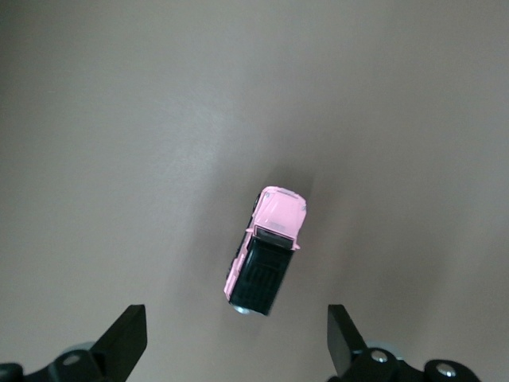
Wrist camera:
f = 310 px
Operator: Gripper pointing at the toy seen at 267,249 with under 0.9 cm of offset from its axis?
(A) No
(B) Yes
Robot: A
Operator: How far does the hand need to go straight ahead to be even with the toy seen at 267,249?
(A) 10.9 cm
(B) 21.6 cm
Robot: A
